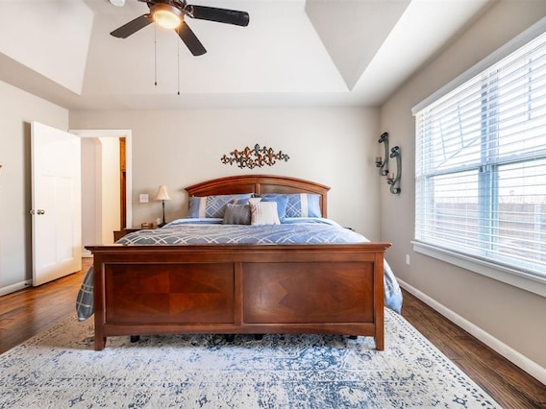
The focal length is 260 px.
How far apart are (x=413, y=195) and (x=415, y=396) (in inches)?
80.9

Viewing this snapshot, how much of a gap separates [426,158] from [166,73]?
306cm

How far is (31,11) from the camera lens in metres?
2.41

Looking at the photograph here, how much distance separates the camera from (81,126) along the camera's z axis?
12.6ft

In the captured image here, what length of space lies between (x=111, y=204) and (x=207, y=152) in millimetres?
2736

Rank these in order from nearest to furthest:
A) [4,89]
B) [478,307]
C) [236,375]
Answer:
1. [236,375]
2. [478,307]
3. [4,89]

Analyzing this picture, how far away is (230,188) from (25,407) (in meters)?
2.77

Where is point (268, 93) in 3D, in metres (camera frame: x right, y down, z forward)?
(-0.05, -1.37, 3.23)

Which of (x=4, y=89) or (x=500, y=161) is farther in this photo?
(x=4, y=89)

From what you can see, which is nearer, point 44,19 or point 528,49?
point 528,49

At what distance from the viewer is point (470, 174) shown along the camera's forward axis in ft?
6.90

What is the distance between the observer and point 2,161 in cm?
298

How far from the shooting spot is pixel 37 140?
3.20 m

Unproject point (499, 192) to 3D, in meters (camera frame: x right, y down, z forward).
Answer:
(1.57, -0.08, 1.82)

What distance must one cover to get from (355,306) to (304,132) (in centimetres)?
267

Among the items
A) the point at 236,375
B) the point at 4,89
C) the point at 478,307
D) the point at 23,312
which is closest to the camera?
the point at 236,375

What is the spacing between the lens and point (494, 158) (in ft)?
6.06

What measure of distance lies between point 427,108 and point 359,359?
237 cm

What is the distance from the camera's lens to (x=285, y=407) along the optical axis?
4.28ft

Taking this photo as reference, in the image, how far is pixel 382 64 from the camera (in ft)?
8.48

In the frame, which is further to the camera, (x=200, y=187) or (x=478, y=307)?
(x=200, y=187)

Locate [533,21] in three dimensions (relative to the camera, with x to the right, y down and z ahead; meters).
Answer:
(1.55, -1.09, 1.57)

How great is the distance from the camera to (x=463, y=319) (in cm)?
209
